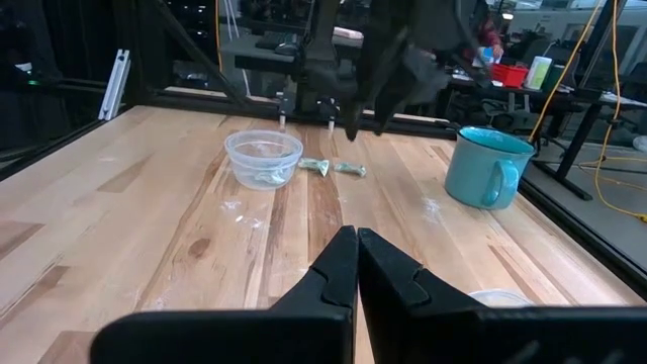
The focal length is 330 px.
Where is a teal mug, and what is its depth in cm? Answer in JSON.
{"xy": [490, 167], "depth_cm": 44.9}
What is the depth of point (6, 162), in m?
0.415
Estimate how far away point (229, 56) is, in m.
1.244
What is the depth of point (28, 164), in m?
0.419
